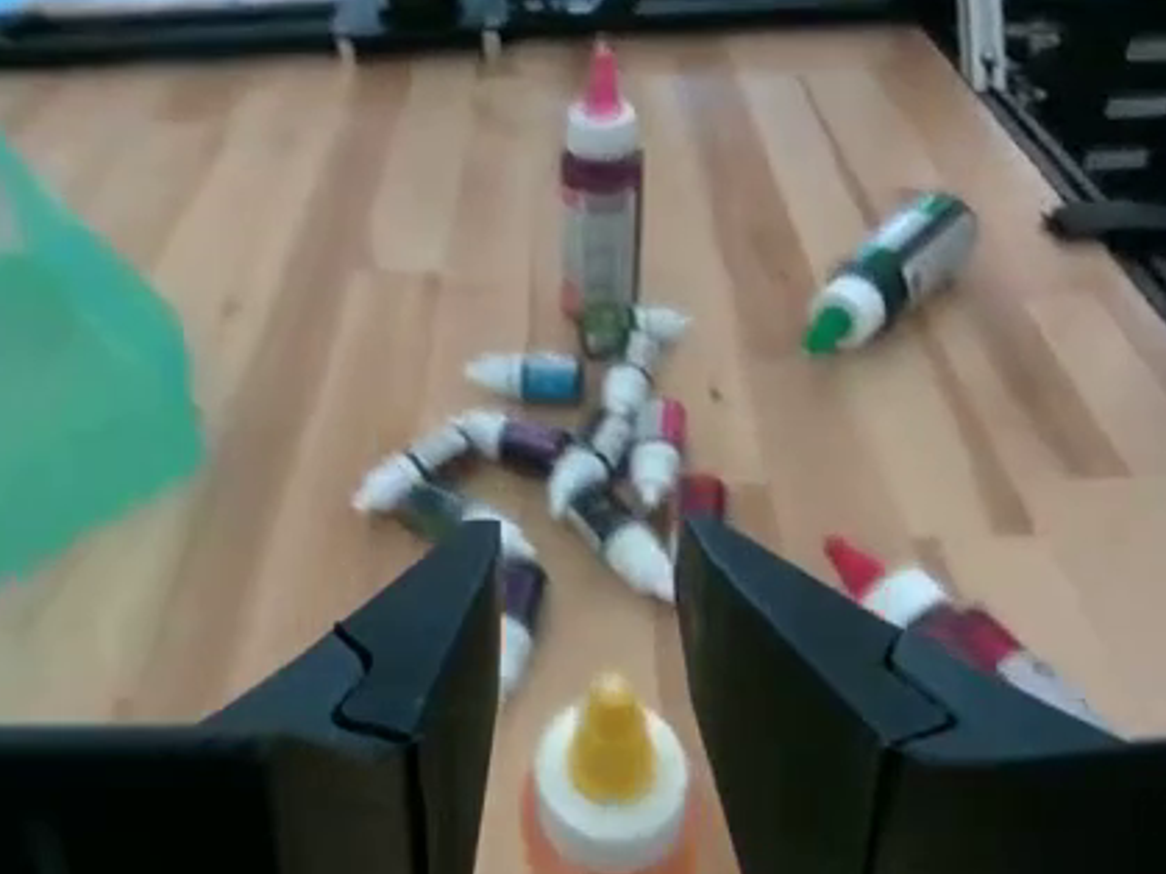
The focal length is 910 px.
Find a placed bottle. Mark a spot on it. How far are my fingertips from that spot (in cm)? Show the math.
Where the fingertips would meet: at (596, 564), depth ≈ 11.0 cm
Placed bottle: at (905, 263), depth ≈ 37.5 cm
Forward = object depth − fingertip depth = 37.5 − 11.0 = 26.5 cm
Right of the fingertips ≈ 15.4 cm
Down from the fingertips ≈ -7.9 cm
Total distance = √(forward² + right² + down²) = √(26.5² + 15.4² + (-7.9)²) = 31.7 cm
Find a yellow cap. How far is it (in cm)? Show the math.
Position in the image: (608, 750)
Edges: (574, 739), (649, 739)
Size in the image = 649 − 574 = 75 px
Actual size ≈ 1.2 cm
Distance = focal length × actual size ÷ size in the image = 910 × 1.2 ÷ 75 = 14.6 cm
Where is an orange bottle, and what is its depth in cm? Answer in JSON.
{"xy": [608, 811], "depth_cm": 14.9}
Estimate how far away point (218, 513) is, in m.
0.338
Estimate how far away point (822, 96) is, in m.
0.570
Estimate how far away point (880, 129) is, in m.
0.533
